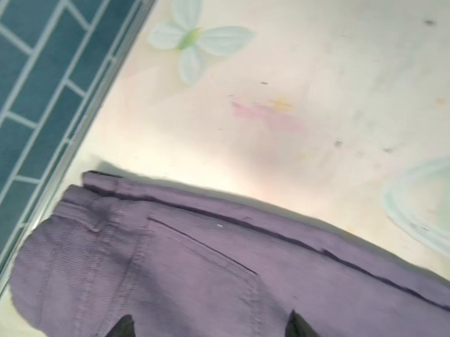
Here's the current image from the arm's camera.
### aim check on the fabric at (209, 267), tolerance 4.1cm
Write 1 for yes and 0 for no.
0

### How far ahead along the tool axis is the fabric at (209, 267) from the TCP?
107mm.

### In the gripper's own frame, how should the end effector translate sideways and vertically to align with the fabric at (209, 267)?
2mm to the right, 78mm down.

